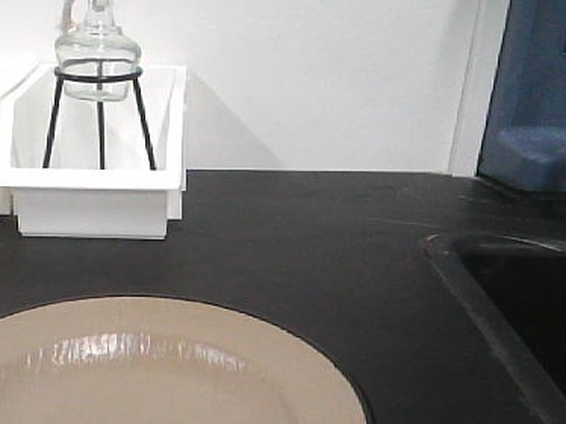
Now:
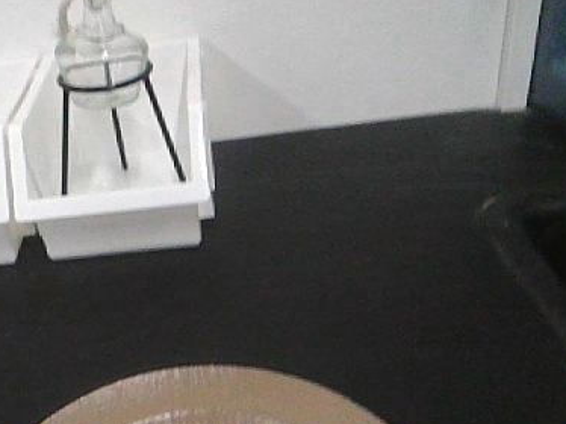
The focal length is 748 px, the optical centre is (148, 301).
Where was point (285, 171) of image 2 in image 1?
[251, 196]
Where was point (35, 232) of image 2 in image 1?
[10, 209]
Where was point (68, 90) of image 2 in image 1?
[62, 78]
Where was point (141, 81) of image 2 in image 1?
[130, 80]
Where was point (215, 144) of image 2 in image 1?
[189, 170]
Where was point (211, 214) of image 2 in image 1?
[178, 215]
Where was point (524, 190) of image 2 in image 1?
[465, 231]
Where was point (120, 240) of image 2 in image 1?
[89, 221]
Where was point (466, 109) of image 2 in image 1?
[421, 171]
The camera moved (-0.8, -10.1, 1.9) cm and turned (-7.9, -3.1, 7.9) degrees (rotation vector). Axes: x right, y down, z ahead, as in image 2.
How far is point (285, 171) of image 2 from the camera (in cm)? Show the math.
In image 1: (251, 196)
Lens distortion: small
With the camera's turn undone = (251, 196) rotated by (7.9, 3.1, -7.9) degrees = (273, 70)
Parallax in y = 70 - 171 = -101 px
Pixels from centre = 70 - 301 = -231 px
Depth = (focal length × move down - pixels from centre × move ahead) / parallax = (748 × (-10.1) - (-231) × 1.9) / (-101) = (-7554.8 - (-438.9)) / (-101) = -7115.9 / (-101) = 70.5 cm
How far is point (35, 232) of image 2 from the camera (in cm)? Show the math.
In image 1: (10, 209)
Lens distortion: small
With the camera's turn undone = (10, 209) rotated by (7.9, 3.1, -7.9) degrees = (30, 121)
Parallax in y = 121 - 232 = -111 px
Pixels from centre = 121 - 301 = -180 px
Depth = (focal length × move down - pixels from centre × move ahead) / parallax = (748 × (-10.1) - (-180) × 1.9) / (-111) = (-7554.8 - (-342)) / (-111) = -7212.8 / (-111) = 65.0 cm
